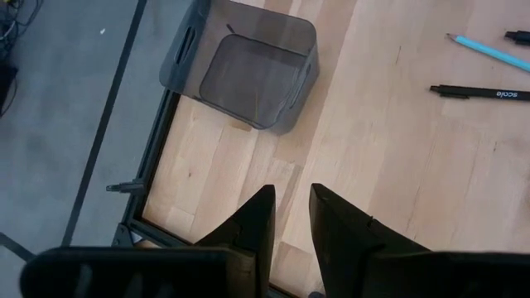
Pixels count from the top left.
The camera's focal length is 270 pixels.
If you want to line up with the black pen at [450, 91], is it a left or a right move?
right

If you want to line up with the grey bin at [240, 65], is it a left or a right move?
left

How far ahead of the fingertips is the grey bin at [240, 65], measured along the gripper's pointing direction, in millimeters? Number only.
343

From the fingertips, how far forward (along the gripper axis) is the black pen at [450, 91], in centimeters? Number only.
22.0

